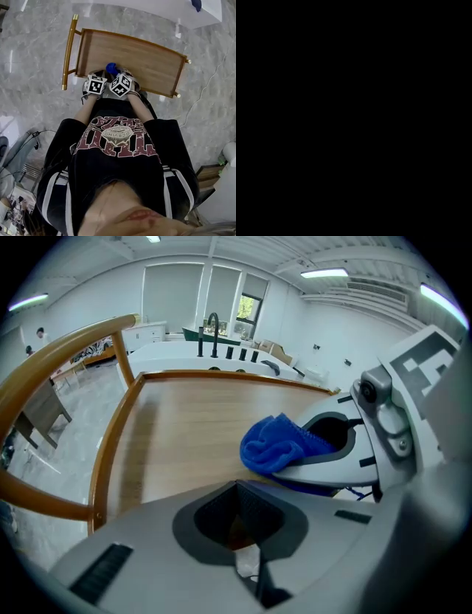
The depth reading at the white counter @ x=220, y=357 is 71.1 cm.
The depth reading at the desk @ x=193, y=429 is 15.4 cm.
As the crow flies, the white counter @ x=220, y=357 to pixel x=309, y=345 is 387.3 cm.
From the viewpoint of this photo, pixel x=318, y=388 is 35.6 cm away.
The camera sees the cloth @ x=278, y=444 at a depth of 10.0 cm.
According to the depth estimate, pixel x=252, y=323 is 289.9 cm from the camera.
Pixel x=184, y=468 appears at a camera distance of 11.8 cm.
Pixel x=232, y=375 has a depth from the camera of 25.2 cm.
